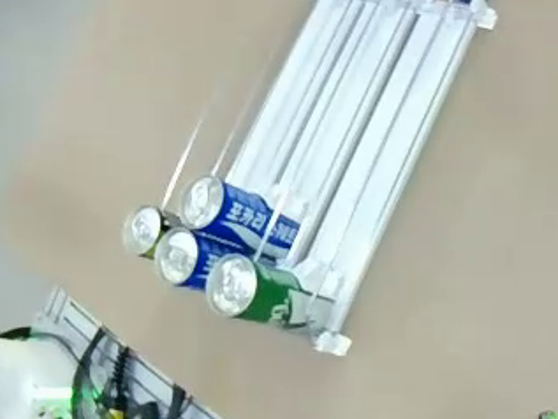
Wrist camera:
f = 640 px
Along the camera's viewing axis, pixel <80, 384> is 99 centimetres out.
Between pixel <280, 11> and the rack near <374, 110>, the distance is 22 centimetres.
Looking through the camera, pixel <257, 416> is about 64 centimetres away.
The z-distance from the camera to the rack near <374, 110> is 65 centimetres.
Looking through the camera, pixel <513, 273> is about 53 centimetres away.
Along the camera's viewing axis, pixel <356, 27> is 70 centimetres out.
